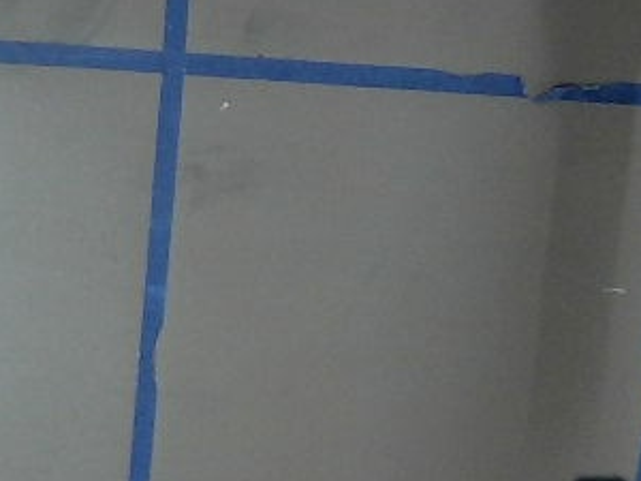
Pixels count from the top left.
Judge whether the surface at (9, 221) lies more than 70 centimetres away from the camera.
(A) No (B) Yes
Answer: (A)
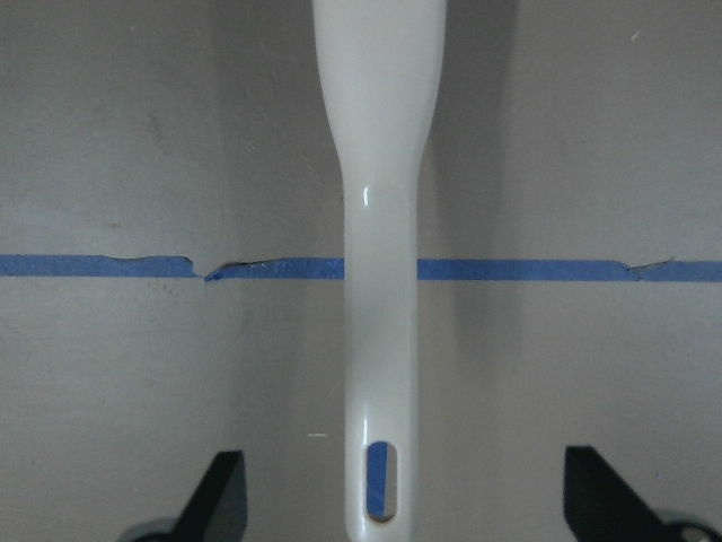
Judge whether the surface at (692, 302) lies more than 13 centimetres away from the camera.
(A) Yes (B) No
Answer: (A)
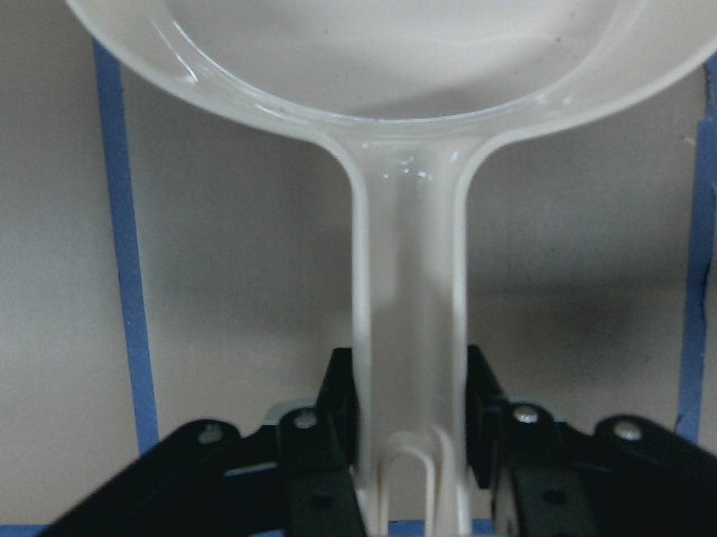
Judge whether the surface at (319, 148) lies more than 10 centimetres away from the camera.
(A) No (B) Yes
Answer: (B)
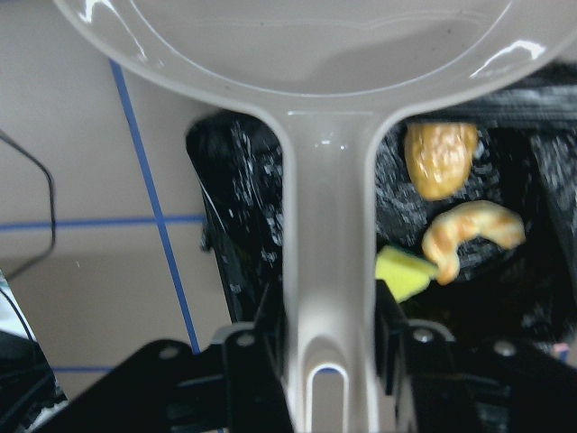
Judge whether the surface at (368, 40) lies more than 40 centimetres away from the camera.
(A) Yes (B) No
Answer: (B)
